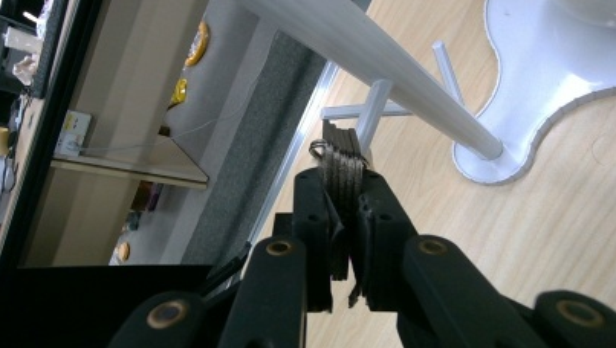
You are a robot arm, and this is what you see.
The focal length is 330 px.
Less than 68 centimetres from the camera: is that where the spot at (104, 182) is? no
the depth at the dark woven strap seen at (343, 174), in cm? 9.9 centimetres
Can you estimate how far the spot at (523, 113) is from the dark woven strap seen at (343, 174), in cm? 23.0 centimetres
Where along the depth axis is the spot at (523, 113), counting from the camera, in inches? 10.2 inches
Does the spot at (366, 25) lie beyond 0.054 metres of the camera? yes
